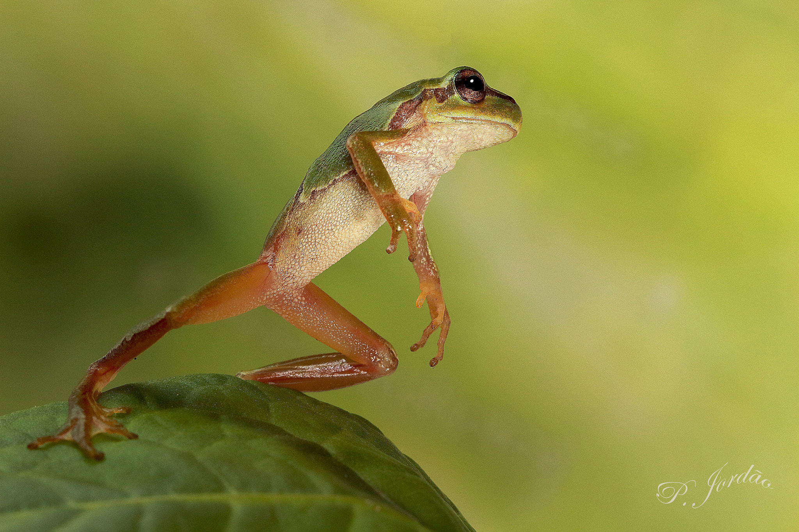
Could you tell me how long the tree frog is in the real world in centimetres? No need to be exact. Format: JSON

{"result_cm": 7}

